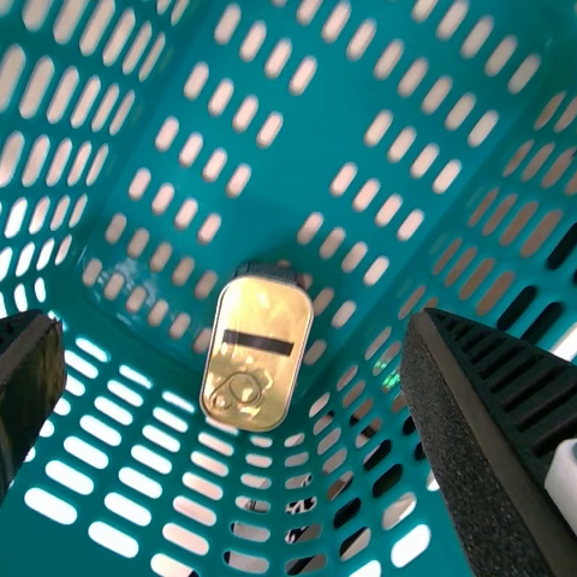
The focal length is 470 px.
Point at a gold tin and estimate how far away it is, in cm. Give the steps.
Pixel: (257, 350)
Edge pixels: (235, 429), (276, 265)
Apparent size = √((276 − 235)² + (429 − 265)²) = 169 px
True size ≈ 10.7 cm
Distance from the camera = focal length × true size ÷ apparent size = 470 × 10.7 ÷ 169 = 29.8 cm
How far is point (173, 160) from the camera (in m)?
0.301
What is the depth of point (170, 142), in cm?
29.8
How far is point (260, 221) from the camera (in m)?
0.309
